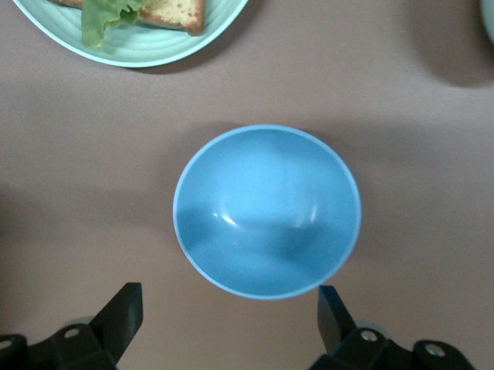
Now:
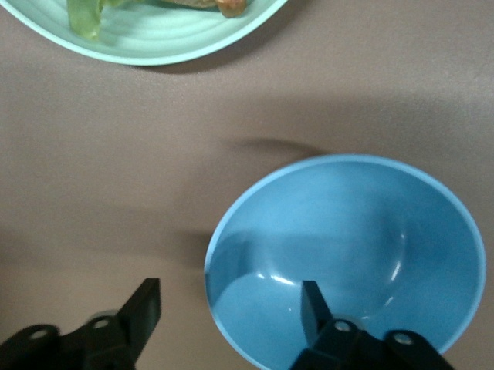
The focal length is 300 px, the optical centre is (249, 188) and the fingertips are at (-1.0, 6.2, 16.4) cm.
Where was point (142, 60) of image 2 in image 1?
[132, 63]
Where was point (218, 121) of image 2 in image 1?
[186, 108]
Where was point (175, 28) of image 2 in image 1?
[155, 42]
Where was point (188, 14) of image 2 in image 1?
[165, 32]
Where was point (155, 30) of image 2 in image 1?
[141, 43]
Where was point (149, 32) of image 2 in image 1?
[137, 45]
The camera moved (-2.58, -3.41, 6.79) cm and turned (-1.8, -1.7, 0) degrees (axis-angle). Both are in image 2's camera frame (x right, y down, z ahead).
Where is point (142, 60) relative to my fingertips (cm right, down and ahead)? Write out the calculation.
In image 1: (132, 63)
Lens distortion: small
Without the rotation = (132, 63) rotated by (1.8, 1.7, 0) degrees = (141, 53)
Shift in y = 53 - 60 = -7 px, too small to triangulate
Estimated depth ≈ 14.6 cm
Right of the camera = (x - centre x) * depth / focal length = (142 - 249) * 14.6 / 300 = -5.2 cm
Down from the camera = (y - centre y) * depth / focal length = (60 - 188) * 14.6 / 300 = -6.2 cm
Offset = (right, down, depth) - fingertips = (-5.2, -6.2, 14.6) - (-1.0, 6.2, 16.4) = (-4.2, -12.4, -1.8) cm
Would the fingertips close on that exact spot? no
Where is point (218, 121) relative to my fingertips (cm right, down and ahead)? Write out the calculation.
In image 1: (186, 108)
Lens distortion: small
Without the rotation = (186, 108) rotated by (1.8, 1.7, 0) degrees = (195, 98)
Shift in x = 195 - 218 = -23 px
Pixels from centre = 195 - 249 = -54 px
Depth = (focal length * move right - pixels from centre * move ahead) / shift = (300 * (-2.58) - (-54) * 6.79) / (-23) = (-774 - (-366.66)) / (-23) = -407.34 / (-23) = 17.7 cm
Right of the camera = (x - centre x) * depth / focal length = (218 - 249) * 17.7 / 300 = -1.8 cm
Down from the camera = (y - centre y) * depth / focal length = (121 - 188) * 17.7 / 300 = -4.0 cm
Offset = (right, down, depth) - fingertips = (-1.8, -4.0, 17.7) - (-1.0, 6.2, 16.4) = (-0.8, -10.2, 1.3) cm
Would the fingertips close on that exact spot? no
